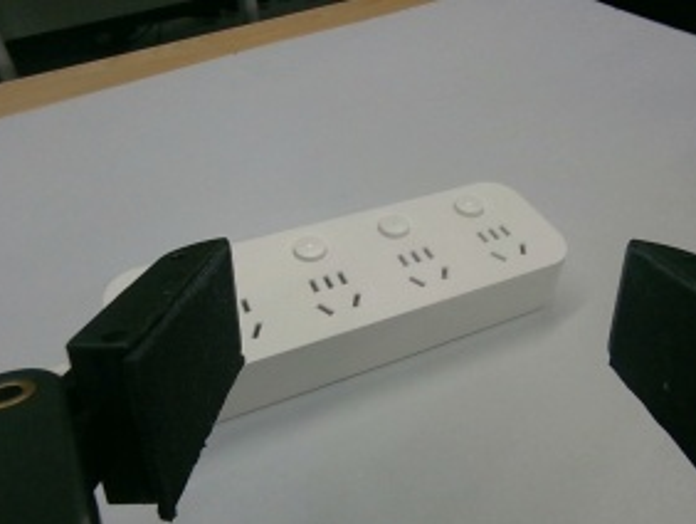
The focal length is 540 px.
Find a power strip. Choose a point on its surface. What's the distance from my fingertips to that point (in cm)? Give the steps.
Where the fingertips would meet: pixel (435, 306), depth: about 11.2 cm
Power strip: pixel (364, 287), depth: about 22.8 cm
Forward = object depth - fingertip depth = 22.8 - 11.2 = 11.6 cm
Right of the fingertips: about -2.0 cm
Down from the fingertips: about -0.6 cm
Straight-line distance = sqrt(forward^2 + right^2 + down^2) = sqrt(11.6^2 + (-2.0)^2 + (-0.6)^2) = 11.8 cm
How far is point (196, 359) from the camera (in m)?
0.087
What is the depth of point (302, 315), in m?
0.216
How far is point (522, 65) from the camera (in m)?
0.478
